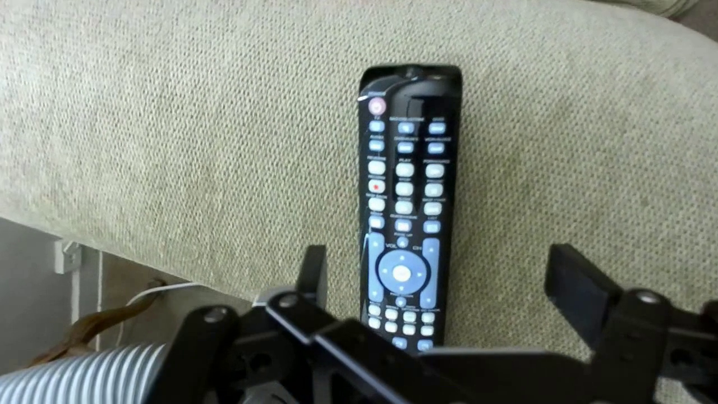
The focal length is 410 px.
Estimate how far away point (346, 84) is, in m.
0.239
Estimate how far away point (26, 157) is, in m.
0.287
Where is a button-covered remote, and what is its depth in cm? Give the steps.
Position in the image: (410, 196)
Edges: (359, 205), (453, 210)
Apparent span = √((453 - 359)² + (210 - 205)²) = 94 px
Real span ≈ 4.7 cm
Depth = focal length × real span / apparent span = 410 × 4.7 / 94 = 20.5 cm
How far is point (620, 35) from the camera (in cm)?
25.6
